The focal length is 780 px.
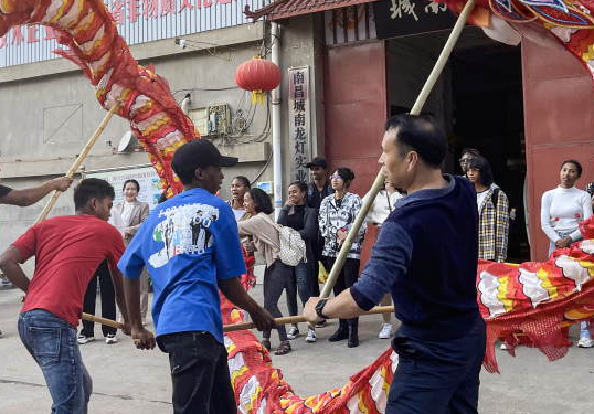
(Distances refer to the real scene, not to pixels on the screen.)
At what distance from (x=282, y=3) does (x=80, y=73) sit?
4020mm

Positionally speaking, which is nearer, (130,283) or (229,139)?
(130,283)

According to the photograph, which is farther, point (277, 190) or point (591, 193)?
point (277, 190)

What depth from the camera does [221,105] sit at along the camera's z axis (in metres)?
10.8

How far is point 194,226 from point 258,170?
7.27 metres

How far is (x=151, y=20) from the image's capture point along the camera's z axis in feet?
37.5

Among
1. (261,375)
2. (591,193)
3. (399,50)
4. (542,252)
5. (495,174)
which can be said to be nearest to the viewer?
(261,375)

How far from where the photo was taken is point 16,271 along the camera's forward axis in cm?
363

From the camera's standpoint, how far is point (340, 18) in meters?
10.3

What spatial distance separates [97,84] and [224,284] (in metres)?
2.62

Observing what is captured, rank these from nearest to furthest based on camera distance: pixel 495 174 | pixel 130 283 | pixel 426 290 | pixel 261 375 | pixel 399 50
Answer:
pixel 426 290 → pixel 130 283 → pixel 261 375 → pixel 399 50 → pixel 495 174

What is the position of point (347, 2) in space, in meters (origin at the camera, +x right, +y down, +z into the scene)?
(0.57, -2.35, 9.06)

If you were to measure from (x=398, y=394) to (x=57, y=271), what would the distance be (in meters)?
1.71

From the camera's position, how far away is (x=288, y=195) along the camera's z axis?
26.3 feet

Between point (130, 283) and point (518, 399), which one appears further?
point (518, 399)

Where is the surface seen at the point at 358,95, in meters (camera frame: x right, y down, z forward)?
(0.79, -1.44, 10.21)

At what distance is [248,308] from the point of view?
339cm

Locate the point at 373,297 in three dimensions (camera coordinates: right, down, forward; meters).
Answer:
(0.25, 0.30, 2.60)

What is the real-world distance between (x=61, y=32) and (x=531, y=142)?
5.83 m

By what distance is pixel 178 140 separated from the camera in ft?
17.7

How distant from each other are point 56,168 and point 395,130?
33.7ft

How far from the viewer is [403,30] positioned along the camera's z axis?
9794 mm

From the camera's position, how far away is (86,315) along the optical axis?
3989 mm
